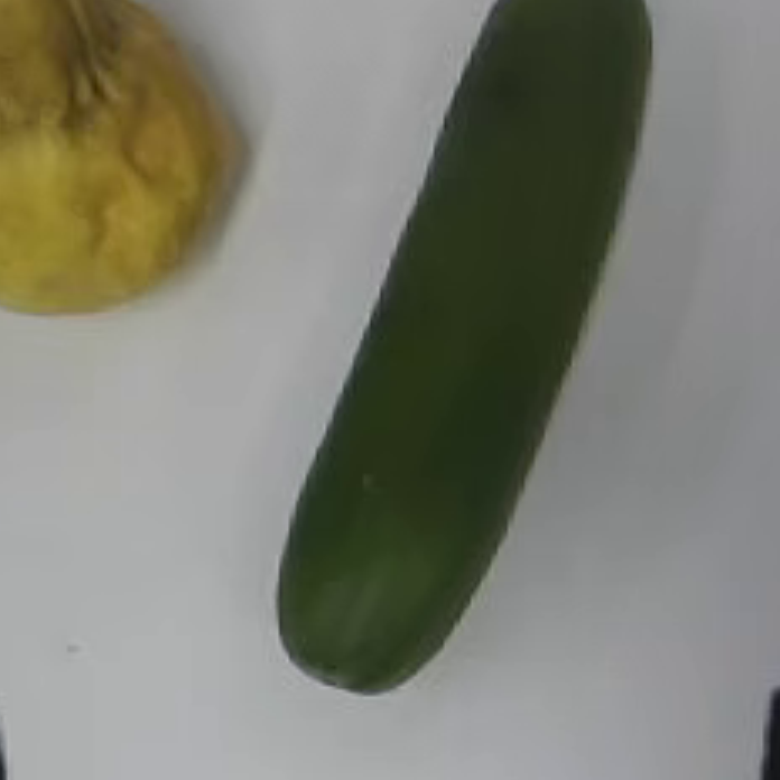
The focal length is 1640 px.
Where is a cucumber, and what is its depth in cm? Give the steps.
Position in the image: (472, 300)
Edge pixels: (383, 282), (572, 355)
Size in pixels = √((572 - 383)² + (355 - 282)²) = 203 px
Actual size ≈ 4.3 cm
Depth = focal length × actual size / size in pixels = 1640 × 4.3 / 203 = 34.7 cm
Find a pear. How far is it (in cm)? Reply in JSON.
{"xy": [55, 126], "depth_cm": 32.8}
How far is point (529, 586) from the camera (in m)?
0.366
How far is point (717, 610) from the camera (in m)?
0.362
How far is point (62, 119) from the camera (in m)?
0.328
